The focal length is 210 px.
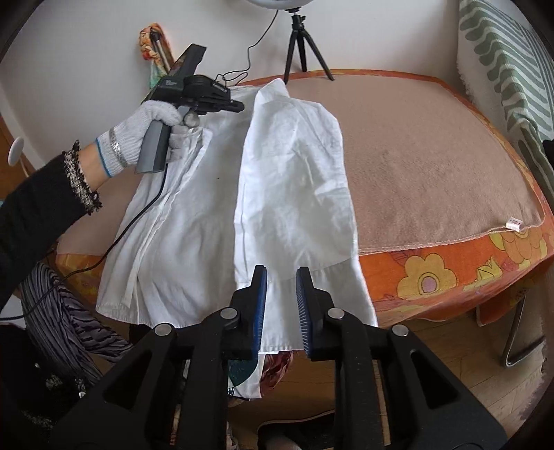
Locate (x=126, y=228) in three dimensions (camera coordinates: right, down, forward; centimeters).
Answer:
(-23.4, 0.7, 27.0)

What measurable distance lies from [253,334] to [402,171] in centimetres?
26.9

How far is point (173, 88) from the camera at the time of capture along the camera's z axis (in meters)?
0.217

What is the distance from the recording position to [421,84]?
0.383 meters

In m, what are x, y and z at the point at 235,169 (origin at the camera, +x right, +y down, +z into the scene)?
(-0.058, -0.074, 0.280)

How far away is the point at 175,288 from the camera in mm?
199

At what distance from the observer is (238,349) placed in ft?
0.208

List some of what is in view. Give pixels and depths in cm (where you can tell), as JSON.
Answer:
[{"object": "orange flowered mattress", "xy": [450, 277], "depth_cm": 16.3}, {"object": "cable", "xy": [135, 218]}, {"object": "pink blanket", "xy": [433, 156], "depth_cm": 24.2}]

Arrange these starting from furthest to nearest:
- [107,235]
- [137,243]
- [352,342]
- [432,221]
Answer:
1. [107,235]
2. [137,243]
3. [432,221]
4. [352,342]

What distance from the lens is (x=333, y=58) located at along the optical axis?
44.8 centimetres

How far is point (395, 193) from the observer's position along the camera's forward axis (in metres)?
0.229

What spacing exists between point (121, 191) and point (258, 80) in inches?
19.17

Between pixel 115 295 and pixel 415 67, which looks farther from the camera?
pixel 415 67

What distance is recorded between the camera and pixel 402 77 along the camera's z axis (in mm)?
421

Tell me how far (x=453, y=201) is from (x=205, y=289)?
0.312 m

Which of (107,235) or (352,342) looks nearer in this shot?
(352,342)

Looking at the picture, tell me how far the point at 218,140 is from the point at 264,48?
37.8 cm

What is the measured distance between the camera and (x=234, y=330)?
7.2cm
